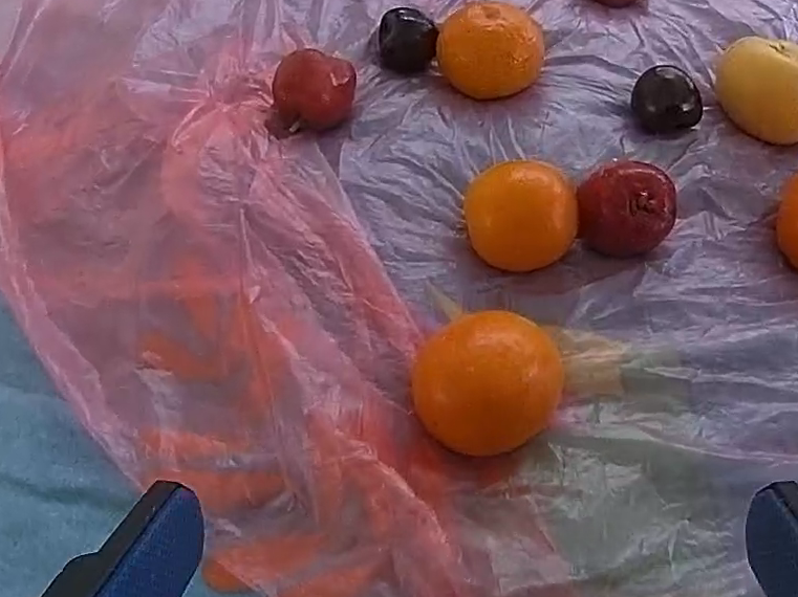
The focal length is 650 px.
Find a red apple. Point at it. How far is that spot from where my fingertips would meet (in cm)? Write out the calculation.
Where the fingertips would meet: at (467, 469), depth: about 13.1 cm
Red apple: at (626, 208), depth: about 20.5 cm
Ahead = object depth - fingertip depth = 20.5 - 13.1 = 7.4 cm
Right of the fingertips: about 5.2 cm
Down from the fingertips: about -6.5 cm
Distance = sqrt(ahead^2 + right^2 + down^2) = sqrt(7.4^2 + 5.2^2 + (-6.5)^2) = 11.1 cm
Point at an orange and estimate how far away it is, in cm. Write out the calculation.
Pixel: (521, 214)
Edge pixels: (464, 226), (577, 206)
Size in pixels = sqrt((577 - 464)^2 + (226 - 206)^2) = 115 px
Actual size: about 3.8 cm
Distance = focal length * actual size / size in pixels = 650 * 3.8 / 115 = 21.5 cm
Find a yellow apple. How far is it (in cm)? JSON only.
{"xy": [773, 88], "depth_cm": 23.5}
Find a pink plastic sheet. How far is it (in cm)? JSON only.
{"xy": [257, 245], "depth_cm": 19.8}
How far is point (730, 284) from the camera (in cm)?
21.1
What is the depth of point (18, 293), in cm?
18.1
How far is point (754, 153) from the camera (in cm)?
24.8
